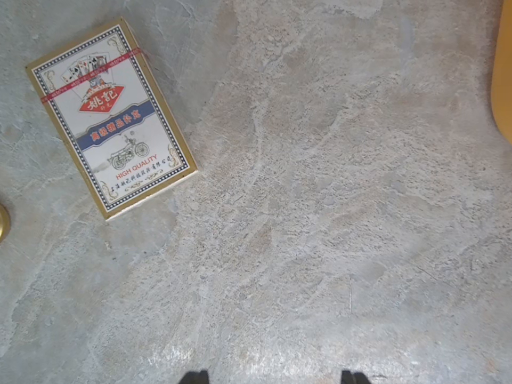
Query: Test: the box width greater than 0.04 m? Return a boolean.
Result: True
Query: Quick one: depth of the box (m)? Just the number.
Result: 0.190
